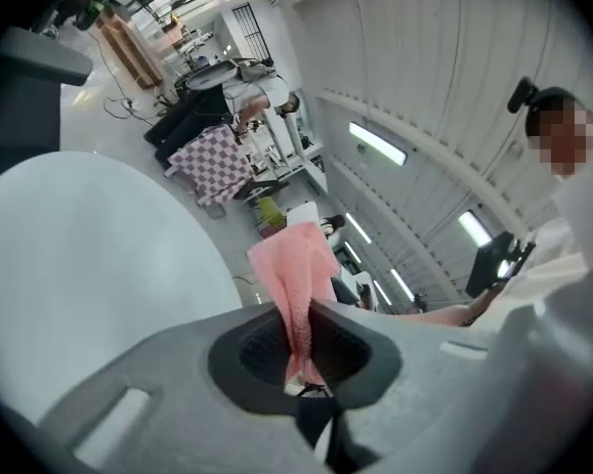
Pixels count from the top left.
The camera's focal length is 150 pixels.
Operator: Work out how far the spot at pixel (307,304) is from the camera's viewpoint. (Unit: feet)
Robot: 0.3 ft
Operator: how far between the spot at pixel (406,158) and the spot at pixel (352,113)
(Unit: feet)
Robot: 5.2 ft
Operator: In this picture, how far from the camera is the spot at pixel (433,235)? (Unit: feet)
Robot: 7.7 ft
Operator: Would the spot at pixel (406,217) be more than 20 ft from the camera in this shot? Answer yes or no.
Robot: no
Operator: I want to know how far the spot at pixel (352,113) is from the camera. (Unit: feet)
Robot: 7.9 ft
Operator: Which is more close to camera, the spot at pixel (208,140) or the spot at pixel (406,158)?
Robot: the spot at pixel (208,140)
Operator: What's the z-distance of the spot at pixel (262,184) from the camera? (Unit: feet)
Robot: 6.4 ft
